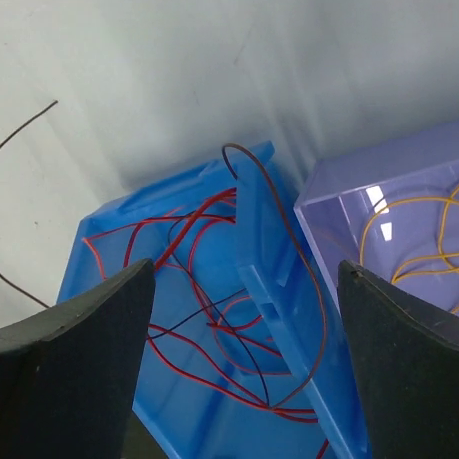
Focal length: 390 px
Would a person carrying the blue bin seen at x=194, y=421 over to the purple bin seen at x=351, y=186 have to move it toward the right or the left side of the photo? right
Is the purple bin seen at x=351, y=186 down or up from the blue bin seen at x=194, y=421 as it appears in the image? up
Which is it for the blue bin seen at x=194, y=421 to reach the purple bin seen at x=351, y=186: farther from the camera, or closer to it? closer
